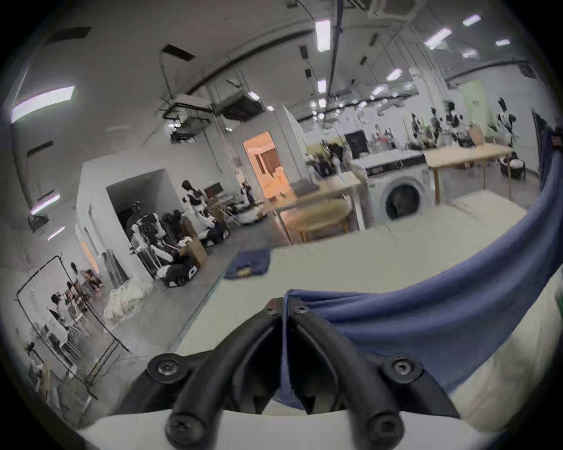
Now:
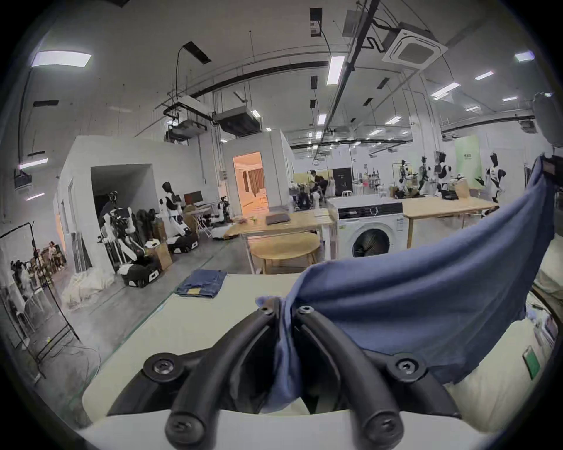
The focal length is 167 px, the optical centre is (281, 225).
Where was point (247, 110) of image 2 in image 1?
[245, 93]
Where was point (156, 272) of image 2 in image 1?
[194, 267]
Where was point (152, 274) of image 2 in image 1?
[191, 270]
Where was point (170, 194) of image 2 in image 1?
[191, 191]
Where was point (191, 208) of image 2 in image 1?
[214, 201]
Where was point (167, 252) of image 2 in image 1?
[201, 246]
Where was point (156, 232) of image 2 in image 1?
[185, 231]
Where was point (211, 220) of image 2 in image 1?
[237, 207]
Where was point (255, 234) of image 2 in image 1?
[288, 208]
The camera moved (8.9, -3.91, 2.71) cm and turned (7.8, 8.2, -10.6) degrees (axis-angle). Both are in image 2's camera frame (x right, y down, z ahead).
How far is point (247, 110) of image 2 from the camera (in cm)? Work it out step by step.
Same point in image 1: (245, 93)
Lens distortion: too large to triangulate
Depth ≈ 430.5 cm
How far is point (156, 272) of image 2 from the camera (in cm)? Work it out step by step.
Same point in image 1: (194, 267)
Lens distortion: too large to triangulate
Depth ≈ 213.9 cm
